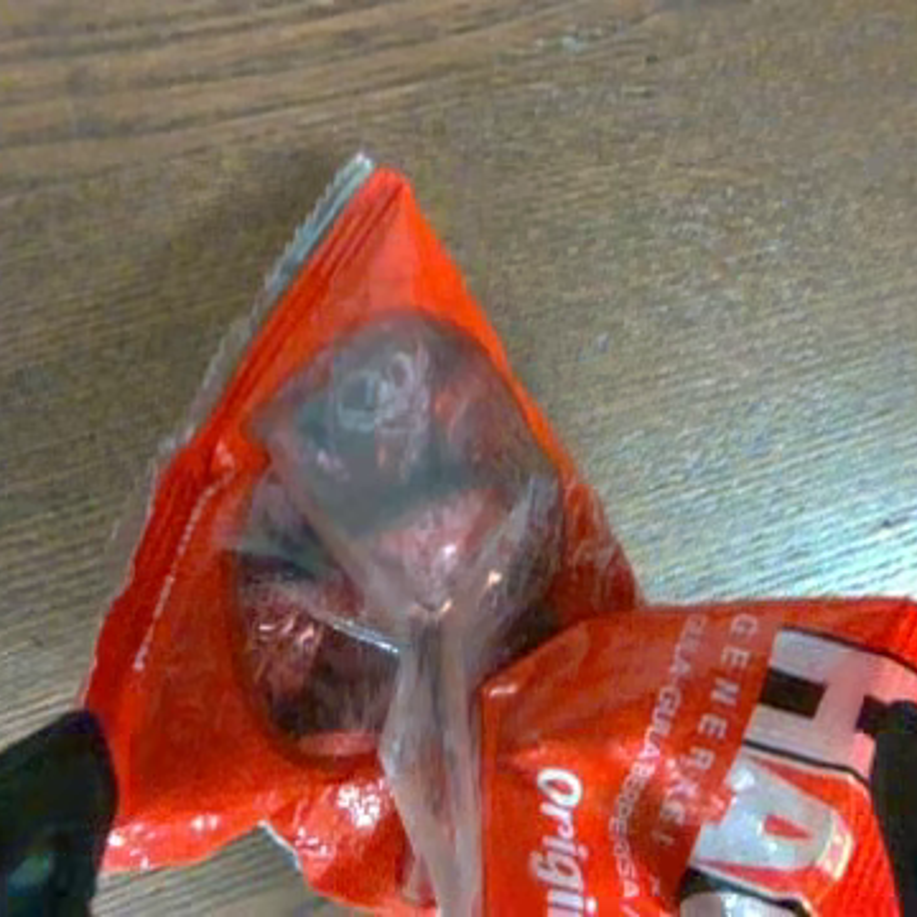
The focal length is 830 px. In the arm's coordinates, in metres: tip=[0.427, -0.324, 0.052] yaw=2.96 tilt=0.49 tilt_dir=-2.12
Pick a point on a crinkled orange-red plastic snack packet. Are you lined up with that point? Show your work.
Crinkled orange-red plastic snack packet: pixel (370, 587)
Going straight down, the gripper lands at: (482, 739)
Offset right in the picture ≈ -0.013 m
Offset up in the picture ≈ 0.018 m
Picture right, in the arm's axes = (cos(yaw), sin(yaw)) = (cos(2.96), sin(2.96)) = (-0.984, 0.181)
Picture up, in the arm's axes = (-sin(yaw), cos(yaw)) = (-0.181, -0.984)
Move = offset right · picture right + offset up · picture up = -0.013 · (-0.984, 0.181) + 0.018 · (-0.181, -0.984) = (0.010, -0.020) m
Target = tip + move = (0.427, -0.324) + (0.010, -0.020) = (0.437, -0.344) m
Distance to move = √(0.010² + (-0.020)²) = 0.022 m
Lined up (within 0.02 m)? 0.022 ≥ 0.02, so no
